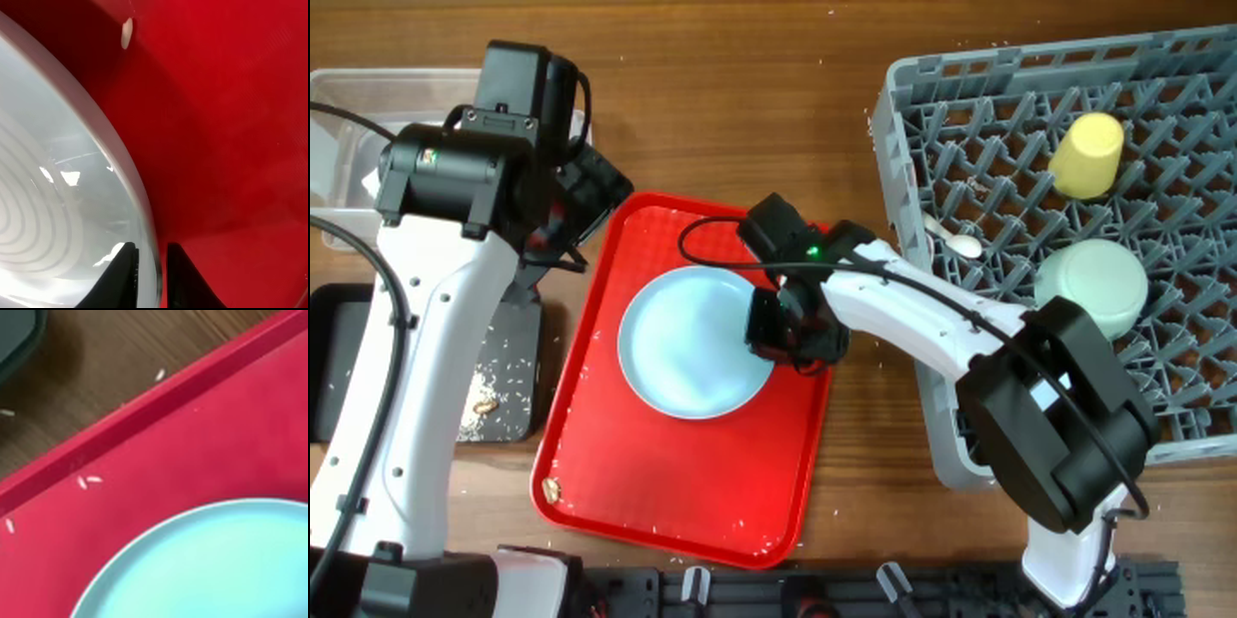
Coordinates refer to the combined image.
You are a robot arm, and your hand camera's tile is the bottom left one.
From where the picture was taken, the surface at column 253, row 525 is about 13 in away.
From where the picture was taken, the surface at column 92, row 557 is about 13 in away.
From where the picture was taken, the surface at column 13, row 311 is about 12 in away.
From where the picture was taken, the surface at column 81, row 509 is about 13 in away.
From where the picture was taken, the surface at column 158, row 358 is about 12 in away.
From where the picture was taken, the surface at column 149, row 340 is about 12 in away.
